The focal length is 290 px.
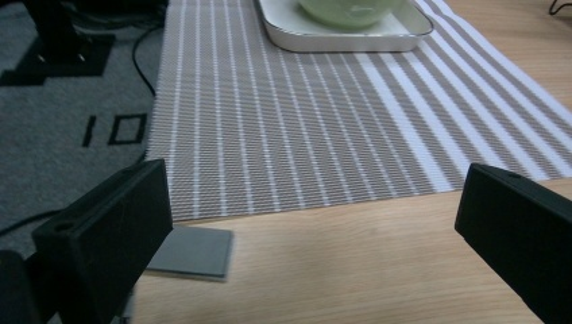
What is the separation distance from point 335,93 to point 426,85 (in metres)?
0.079

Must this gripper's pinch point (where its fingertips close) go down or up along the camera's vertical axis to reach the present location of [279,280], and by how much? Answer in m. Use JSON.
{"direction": "down", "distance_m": 0.043}

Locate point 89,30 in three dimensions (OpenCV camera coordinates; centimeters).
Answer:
(-89.2, -59.9, 131.7)

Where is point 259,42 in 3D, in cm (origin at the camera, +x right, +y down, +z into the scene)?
(-2.3, -10.2, 24.8)

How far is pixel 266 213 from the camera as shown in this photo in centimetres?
14.5

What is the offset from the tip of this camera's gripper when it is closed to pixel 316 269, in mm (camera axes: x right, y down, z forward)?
(4, 40, 16)

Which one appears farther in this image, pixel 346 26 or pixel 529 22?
pixel 529 22

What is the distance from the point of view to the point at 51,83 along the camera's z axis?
108.3cm

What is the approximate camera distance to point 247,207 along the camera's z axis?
0.147 meters

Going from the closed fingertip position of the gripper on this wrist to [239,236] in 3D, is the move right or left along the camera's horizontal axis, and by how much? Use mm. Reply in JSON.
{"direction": "left", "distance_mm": 31}

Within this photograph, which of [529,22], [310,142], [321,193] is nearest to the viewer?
[321,193]

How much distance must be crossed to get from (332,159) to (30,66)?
1444 mm

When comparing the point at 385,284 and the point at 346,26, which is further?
the point at 346,26

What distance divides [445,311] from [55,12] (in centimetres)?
140.5

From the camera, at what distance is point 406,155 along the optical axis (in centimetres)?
18.0

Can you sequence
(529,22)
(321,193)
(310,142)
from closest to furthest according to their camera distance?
1. (321,193)
2. (310,142)
3. (529,22)

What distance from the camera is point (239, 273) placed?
12.6 cm

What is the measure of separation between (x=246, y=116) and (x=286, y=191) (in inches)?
2.41

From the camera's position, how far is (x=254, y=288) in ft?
0.402

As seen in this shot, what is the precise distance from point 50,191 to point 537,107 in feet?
3.399

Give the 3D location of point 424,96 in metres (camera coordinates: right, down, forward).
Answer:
(0.105, -0.050, 0.221)

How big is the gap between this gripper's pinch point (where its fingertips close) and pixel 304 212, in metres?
0.039

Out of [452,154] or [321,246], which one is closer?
[321,246]

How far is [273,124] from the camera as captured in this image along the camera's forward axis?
0.186 meters

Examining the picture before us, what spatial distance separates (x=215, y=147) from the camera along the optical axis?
0.556 feet

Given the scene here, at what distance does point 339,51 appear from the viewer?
24.9 cm

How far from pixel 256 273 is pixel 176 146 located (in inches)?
3.40
